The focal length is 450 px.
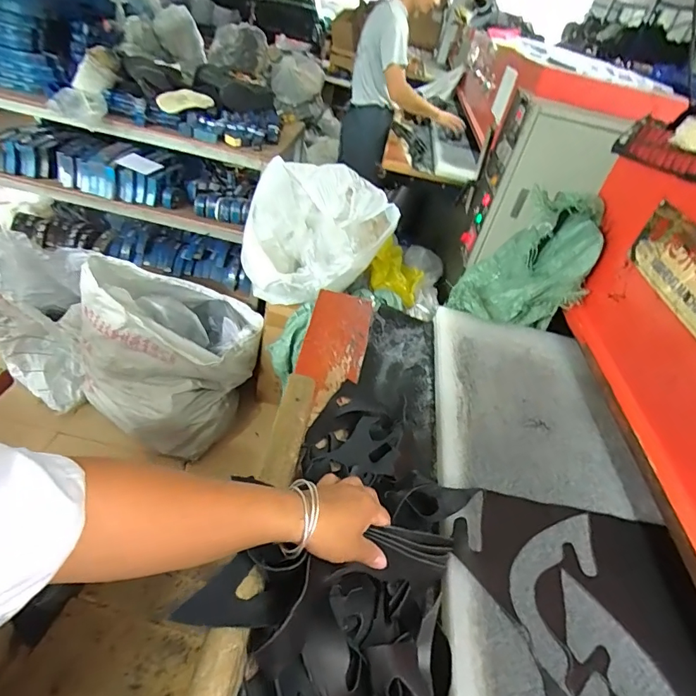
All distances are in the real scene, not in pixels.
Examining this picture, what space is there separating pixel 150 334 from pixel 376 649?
1274 mm

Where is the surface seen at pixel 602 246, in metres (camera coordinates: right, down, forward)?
(0.477, -0.191, 0.844)

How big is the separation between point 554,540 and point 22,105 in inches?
60.56

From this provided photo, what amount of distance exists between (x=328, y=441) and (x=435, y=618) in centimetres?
24.3

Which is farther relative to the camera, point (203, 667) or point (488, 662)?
point (488, 662)

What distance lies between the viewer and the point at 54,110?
116.8 centimetres

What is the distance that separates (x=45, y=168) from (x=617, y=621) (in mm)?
1786

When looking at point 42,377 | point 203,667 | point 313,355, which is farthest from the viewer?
point 42,377

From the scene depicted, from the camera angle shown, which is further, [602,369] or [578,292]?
[578,292]

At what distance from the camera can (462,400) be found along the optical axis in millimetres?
723

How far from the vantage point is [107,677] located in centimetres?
105.4

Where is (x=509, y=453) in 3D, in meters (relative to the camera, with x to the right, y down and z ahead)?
(0.233, 0.152, 0.650)

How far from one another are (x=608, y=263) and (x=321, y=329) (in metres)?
0.543

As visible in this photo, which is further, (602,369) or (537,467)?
(602,369)

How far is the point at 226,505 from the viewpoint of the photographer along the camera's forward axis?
1.237 ft

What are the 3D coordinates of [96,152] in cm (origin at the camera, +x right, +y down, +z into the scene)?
(-77.3, -60.2, 138.0)

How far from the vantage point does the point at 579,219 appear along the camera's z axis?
880mm

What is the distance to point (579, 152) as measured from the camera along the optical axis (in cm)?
129.5

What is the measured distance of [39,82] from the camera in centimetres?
117.7

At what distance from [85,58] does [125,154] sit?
0.306 m

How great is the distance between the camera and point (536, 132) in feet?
4.166

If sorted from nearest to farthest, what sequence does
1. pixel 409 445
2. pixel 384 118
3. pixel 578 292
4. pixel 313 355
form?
pixel 409 445 < pixel 313 355 < pixel 578 292 < pixel 384 118

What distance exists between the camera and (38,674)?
102.9cm
